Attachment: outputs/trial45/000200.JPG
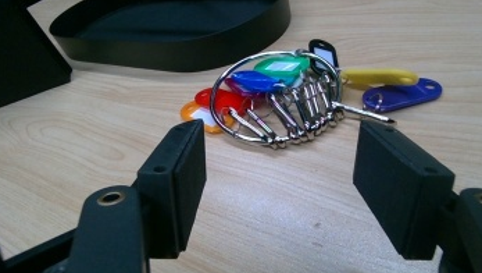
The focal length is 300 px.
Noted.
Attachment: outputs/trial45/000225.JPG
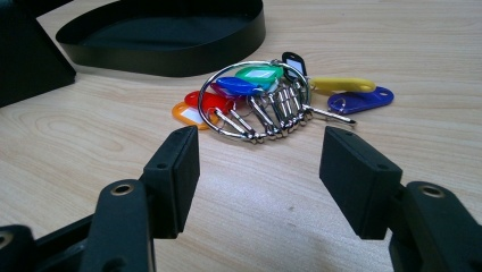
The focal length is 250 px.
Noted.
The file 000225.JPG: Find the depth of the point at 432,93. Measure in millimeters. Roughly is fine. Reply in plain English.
The depth of the point at 432,93 is 176 millimetres.

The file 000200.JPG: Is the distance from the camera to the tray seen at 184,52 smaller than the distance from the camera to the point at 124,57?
Yes.

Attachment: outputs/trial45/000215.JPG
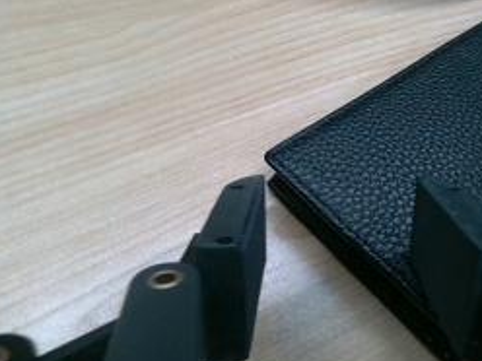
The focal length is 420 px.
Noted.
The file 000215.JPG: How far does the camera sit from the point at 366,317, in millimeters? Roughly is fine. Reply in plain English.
The point at 366,317 is at a depth of 114 millimetres.

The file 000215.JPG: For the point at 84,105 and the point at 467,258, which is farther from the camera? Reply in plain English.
Looking at the point at 84,105 and the point at 467,258, the one further back is the point at 84,105.

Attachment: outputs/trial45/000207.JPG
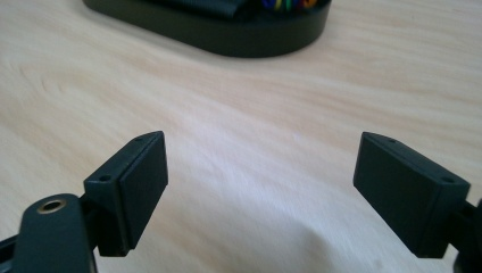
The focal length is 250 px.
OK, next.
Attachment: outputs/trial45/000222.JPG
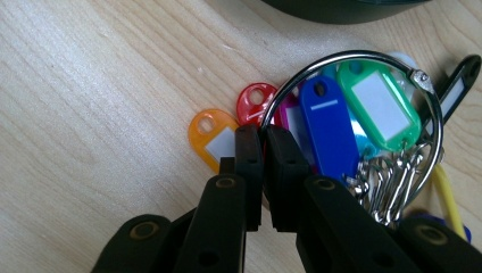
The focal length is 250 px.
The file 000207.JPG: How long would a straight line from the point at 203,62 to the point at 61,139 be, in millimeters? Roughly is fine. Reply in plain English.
Measured in 3D, the distance from the point at 203,62 to the point at 61,139 is 116 millimetres.

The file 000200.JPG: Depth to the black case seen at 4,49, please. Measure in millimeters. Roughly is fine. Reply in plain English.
The black case seen at 4,49 appears at a camera distance of 274 millimetres.

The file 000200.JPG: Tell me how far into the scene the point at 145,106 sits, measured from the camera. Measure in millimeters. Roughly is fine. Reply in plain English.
From the look of it, the point at 145,106 is 243 millimetres from the camera.

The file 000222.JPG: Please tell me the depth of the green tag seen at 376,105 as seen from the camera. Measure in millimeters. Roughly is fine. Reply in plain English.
The estimated depth of the green tag seen at 376,105 from the camera is 117 millimetres.

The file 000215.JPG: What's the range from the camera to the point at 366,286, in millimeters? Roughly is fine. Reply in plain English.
The depth of the point at 366,286 is 119 millimetres.

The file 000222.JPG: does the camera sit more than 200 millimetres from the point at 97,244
No.

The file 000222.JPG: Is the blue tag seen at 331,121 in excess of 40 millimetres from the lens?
Yes.

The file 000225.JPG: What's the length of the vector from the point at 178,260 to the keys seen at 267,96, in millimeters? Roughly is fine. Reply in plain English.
The distance separating the point at 178,260 and the keys seen at 267,96 is roughly 121 millimetres.

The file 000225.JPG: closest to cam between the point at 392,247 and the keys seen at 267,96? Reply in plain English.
The point at 392,247 and the keys seen at 267,96 differ in depth, and the closer of them is the point at 392,247.

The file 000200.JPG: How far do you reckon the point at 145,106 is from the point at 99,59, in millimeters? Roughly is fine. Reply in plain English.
A straight line from the point at 145,106 to the point at 99,59 would be 114 millimetres long.

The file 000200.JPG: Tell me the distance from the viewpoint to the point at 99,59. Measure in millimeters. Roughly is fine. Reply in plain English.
The camera's distance to the point at 99,59 comes out to 314 millimetres.

